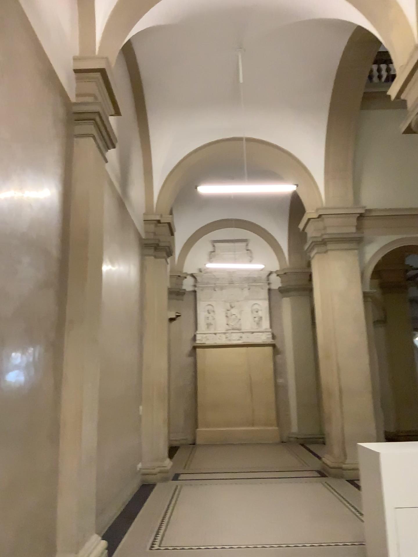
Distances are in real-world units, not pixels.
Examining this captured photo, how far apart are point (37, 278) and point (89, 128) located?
1.86m

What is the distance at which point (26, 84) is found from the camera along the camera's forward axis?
130 inches

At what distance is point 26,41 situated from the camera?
3.36m

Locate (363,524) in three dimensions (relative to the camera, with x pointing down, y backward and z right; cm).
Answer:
(224, -421, 139)

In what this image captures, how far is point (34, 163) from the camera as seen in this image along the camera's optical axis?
11.2 ft

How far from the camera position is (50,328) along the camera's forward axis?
3645 millimetres

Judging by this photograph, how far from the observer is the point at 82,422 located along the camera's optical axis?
3.96 m

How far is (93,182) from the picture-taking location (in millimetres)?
4441

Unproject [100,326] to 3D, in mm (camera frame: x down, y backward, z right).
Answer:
(466, -4383, -1033)

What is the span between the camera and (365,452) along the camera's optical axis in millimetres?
4051

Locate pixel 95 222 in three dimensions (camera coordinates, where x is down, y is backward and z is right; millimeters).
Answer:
(-517, -4371, -1071)

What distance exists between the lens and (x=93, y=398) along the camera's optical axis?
13.3ft

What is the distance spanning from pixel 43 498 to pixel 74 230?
2.18m

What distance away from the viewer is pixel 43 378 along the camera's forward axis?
3486 mm

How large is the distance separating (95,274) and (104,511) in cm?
234
